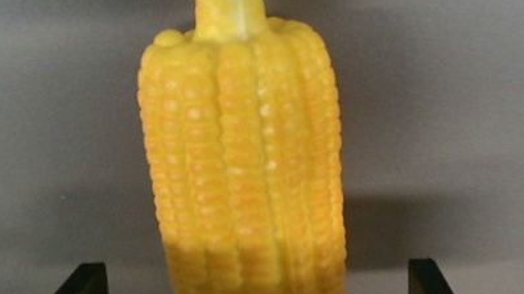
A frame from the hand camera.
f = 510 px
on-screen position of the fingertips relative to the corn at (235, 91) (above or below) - below
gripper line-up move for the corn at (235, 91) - 0.3 centimeters to the left, then 6.2 centimeters up
